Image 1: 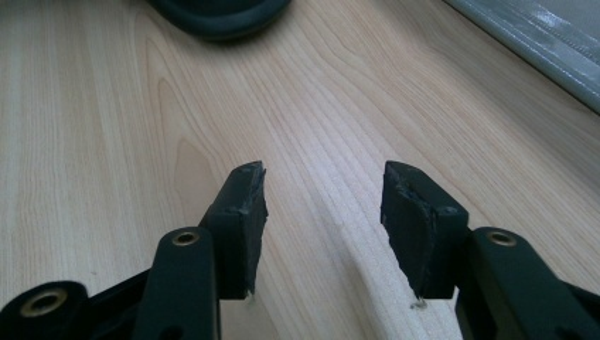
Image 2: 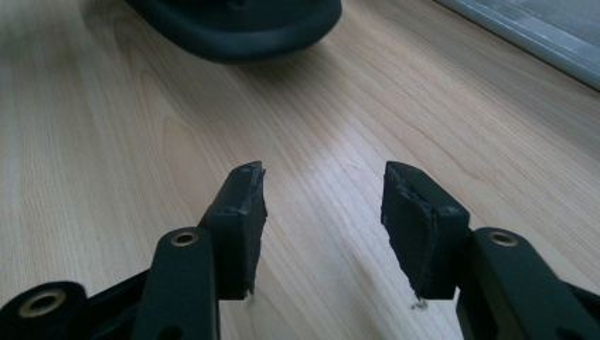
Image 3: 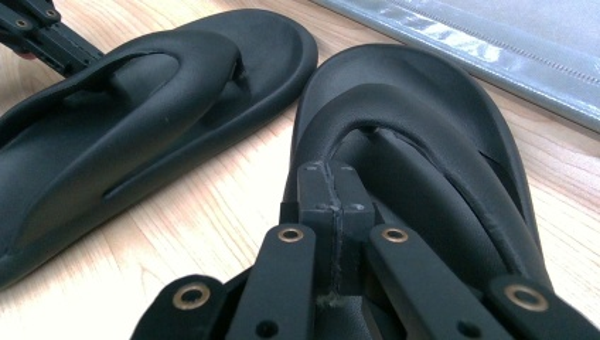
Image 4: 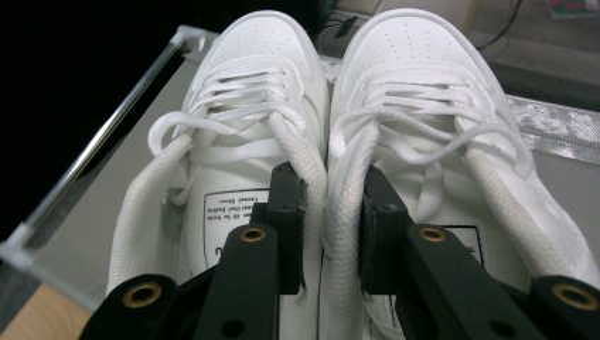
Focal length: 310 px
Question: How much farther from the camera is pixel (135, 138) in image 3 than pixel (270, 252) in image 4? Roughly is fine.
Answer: 9 centimeters.

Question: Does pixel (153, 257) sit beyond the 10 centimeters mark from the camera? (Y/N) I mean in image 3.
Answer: Y.

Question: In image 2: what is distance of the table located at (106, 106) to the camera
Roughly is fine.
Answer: 22 centimeters.

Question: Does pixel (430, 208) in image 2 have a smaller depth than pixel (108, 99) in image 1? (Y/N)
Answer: Y.

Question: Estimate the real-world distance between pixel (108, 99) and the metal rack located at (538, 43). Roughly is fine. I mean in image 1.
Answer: 29 centimeters.

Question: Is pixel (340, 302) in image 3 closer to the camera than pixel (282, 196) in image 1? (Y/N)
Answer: Y.

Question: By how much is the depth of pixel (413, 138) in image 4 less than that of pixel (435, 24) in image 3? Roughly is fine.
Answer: 8 centimeters.

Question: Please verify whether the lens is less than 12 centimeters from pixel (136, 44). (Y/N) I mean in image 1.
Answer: N.

